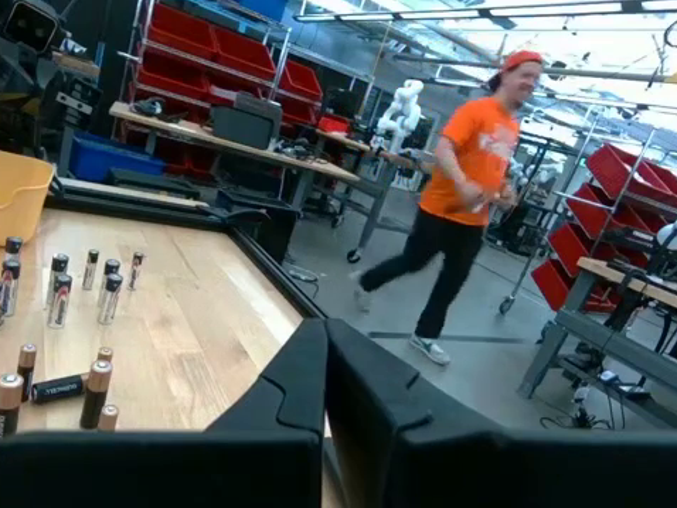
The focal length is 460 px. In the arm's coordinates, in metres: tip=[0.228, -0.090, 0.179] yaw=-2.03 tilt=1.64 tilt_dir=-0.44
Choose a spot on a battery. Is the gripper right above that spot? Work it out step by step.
Battery: at (64, 280)
Going straight down, the gripper lands: below the image
Error right in the image ≈ -0.160 m
Error up in the image ≈ 0.265 m
Image right, in the arm's axes = (cos(yaw), sin(yaw)) = (cos(-2.03), sin(-2.03)) = (-0.443, -0.896)
Image up, in the arm's axes = (-sin(yaw), cos(yaw)) = (0.896, -0.443)
Move = error right * image right + error up * image up = -0.160 * (-0.443, -0.896) + 0.265 * (0.896, -0.443) = (0.308, 0.026) m
New position = tip + move = (0.228, -0.090) + (0.308, 0.026) = (0.536, -0.064) m
Length of the move = sqrt(0.308^2 + 0.026^2) = 0.309 m
Lined up (within 0.02 m)? 0.309 >= 0.02, so no
